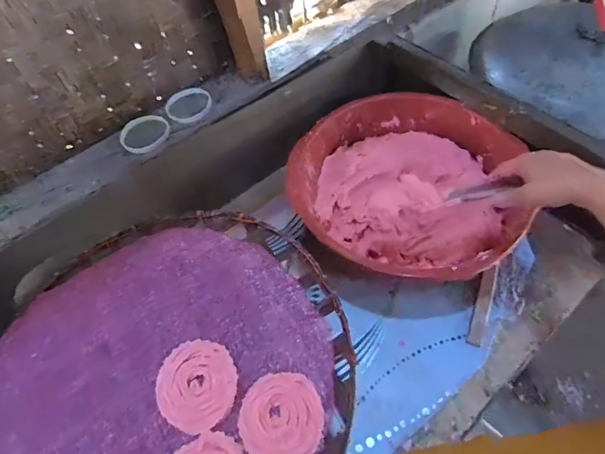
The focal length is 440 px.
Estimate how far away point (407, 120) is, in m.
0.693
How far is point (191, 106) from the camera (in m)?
0.862
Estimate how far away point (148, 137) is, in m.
0.820
